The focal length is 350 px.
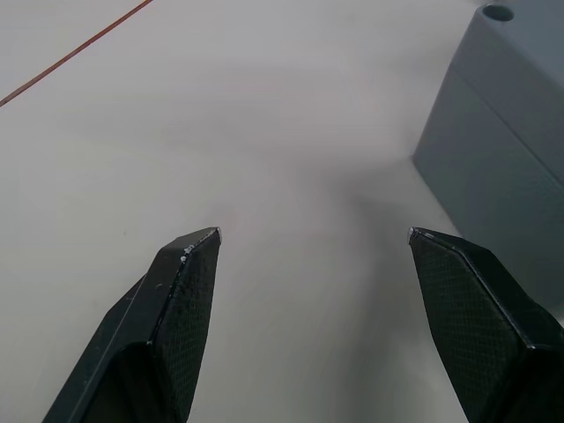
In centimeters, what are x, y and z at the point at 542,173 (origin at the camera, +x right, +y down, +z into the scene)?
(6.3, -0.9, 8.3)

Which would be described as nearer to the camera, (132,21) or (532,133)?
(532,133)

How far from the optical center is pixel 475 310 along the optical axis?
0.064 metres

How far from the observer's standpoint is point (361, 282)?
10.5cm

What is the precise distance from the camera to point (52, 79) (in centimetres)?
16.5

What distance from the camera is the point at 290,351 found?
3.77 inches

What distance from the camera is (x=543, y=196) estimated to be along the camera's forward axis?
85 millimetres

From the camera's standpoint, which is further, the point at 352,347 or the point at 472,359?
the point at 352,347

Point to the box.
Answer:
[503,133]

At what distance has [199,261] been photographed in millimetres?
75

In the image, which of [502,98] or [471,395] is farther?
[502,98]

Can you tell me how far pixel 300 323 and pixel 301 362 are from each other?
1.0 centimetres

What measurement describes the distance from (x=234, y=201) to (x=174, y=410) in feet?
0.240

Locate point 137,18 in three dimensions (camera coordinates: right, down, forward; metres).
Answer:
(-0.080, -0.105, 0.188)

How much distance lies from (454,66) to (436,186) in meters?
0.040

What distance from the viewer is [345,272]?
0.107 meters

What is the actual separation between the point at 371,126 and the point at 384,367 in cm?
8.9

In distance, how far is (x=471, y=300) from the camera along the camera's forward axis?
0.215 ft
